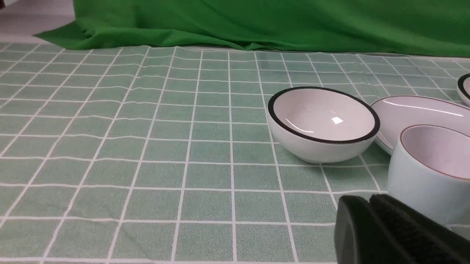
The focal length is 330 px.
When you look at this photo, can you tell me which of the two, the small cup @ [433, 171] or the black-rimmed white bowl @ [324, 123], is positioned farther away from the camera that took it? The black-rimmed white bowl.
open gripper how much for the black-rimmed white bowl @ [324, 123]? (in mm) 108 mm.
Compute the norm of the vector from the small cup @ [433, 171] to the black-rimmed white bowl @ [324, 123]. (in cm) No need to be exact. 14 cm.
